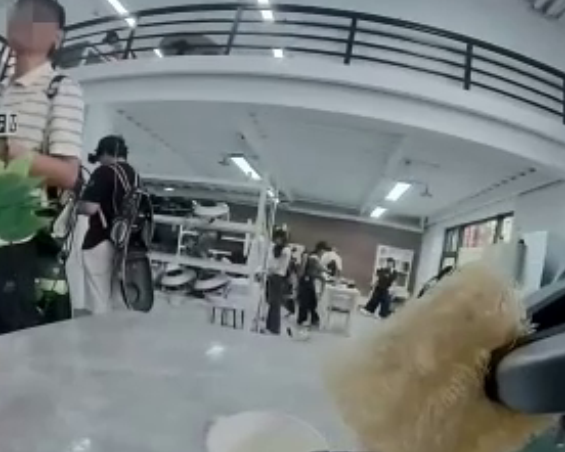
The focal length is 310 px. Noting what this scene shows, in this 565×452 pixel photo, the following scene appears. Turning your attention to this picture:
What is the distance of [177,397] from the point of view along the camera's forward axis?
14.98 inches

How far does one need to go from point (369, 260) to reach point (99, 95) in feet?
13.839

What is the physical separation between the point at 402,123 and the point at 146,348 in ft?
9.942

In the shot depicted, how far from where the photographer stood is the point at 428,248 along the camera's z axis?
448.9 cm

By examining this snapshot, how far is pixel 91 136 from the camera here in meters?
3.476

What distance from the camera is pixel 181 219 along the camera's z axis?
326.8 centimetres

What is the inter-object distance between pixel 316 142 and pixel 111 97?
2.474 meters

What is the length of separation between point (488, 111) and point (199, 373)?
3.387 metres

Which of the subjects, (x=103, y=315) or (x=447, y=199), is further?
(x=447, y=199)

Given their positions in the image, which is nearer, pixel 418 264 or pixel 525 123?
pixel 525 123

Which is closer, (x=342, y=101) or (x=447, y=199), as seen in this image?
(x=342, y=101)

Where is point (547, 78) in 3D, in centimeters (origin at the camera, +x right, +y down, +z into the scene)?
(287.9, -187.8, 276.2)

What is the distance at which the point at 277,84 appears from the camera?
313.1cm

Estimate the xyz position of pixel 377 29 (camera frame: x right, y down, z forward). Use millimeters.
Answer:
(947, -2170, 3130)

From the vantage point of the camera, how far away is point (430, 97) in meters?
2.792

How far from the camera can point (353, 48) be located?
3.159m

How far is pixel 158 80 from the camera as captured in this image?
11.029ft
